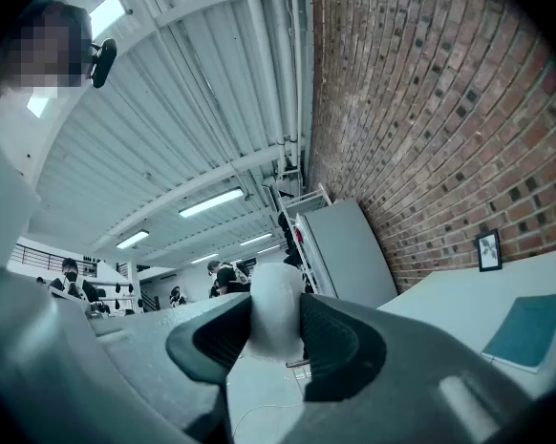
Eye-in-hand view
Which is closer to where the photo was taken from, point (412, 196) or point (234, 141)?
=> point (412, 196)
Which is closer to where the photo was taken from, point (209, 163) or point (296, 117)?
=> point (296, 117)
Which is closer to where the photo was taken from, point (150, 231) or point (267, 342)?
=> point (267, 342)
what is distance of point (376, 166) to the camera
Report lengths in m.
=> 0.87
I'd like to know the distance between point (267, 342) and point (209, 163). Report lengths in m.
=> 2.43
